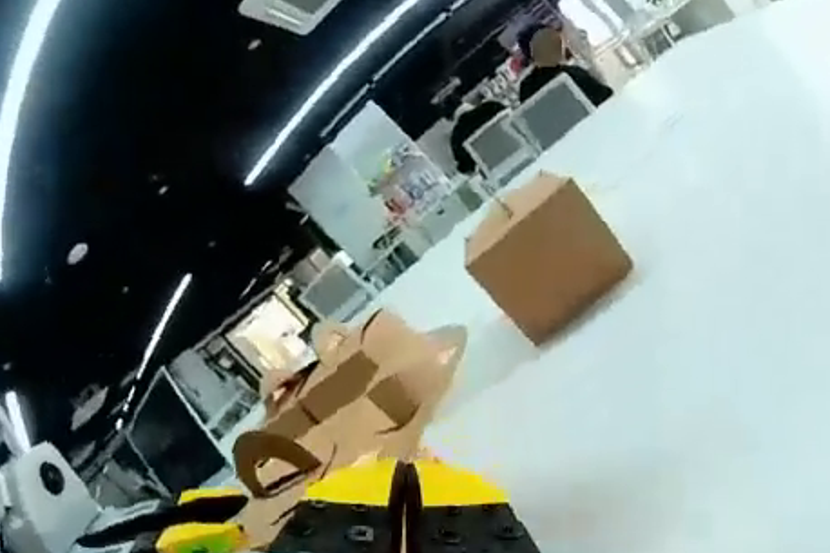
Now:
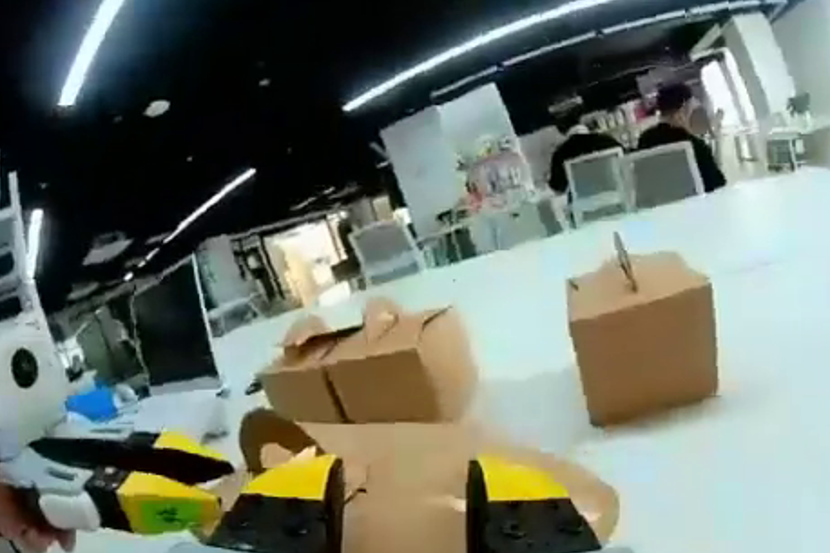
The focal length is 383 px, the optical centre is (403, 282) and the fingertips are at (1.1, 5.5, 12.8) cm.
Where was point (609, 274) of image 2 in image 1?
[493, 214]
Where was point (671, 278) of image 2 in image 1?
[537, 191]
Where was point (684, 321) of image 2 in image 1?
[563, 224]
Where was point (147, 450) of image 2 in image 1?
[174, 508]
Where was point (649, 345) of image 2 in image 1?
[542, 256]
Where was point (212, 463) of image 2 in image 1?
[233, 498]
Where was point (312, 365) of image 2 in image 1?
[290, 406]
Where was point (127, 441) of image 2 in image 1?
[156, 510]
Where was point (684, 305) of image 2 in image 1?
[557, 210]
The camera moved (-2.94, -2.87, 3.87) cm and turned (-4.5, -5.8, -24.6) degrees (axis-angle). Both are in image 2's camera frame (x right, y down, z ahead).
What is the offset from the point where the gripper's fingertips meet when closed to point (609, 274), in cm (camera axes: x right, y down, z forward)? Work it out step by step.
Same point in image 1: (493, 214)
Lens distortion: too large to triangulate
Depth by eye ≈ 24.4 cm
Right of the camera ≈ 14.6 cm
Down from the camera ≈ -0.6 cm
From the fingertips = (right, down, depth) − fingertips = (14.6, -0.6, 24.4) − (1.1, 5.5, 12.8) = (13.5, -6.1, 11.6) cm
Is that point where the fingertips would close? no
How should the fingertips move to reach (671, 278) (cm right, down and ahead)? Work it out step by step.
Same point in image 1: (537, 191)
Lens distortion: too large to triangulate
Depth by eye ≈ 20.0 cm
Right of the camera ≈ 17.0 cm
Down from the camera ≈ -0.3 cm
From the fingertips = (right, down, depth) − fingertips = (17.0, -0.3, 20.0) − (1.1, 5.5, 12.8) = (15.9, -5.8, 7.2) cm
Is that point where the fingertips would close? no
